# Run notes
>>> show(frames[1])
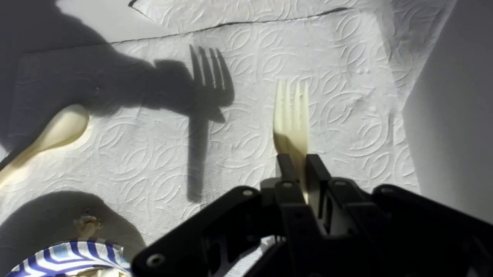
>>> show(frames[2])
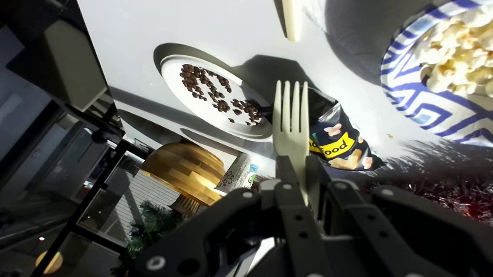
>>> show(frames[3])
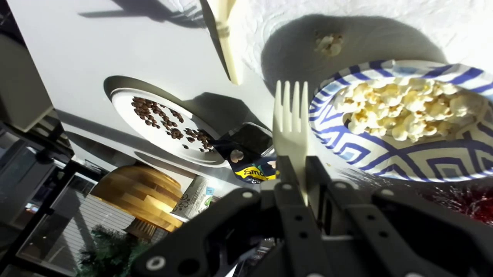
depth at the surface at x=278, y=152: 7.2 inches
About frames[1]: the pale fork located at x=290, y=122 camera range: 7.4 inches
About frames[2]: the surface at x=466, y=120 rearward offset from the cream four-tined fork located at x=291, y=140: 2.1 inches
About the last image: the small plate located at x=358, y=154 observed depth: 11.1 inches
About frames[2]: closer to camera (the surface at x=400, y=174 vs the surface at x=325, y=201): the surface at x=325, y=201
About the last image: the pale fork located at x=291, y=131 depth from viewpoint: 7.4 inches
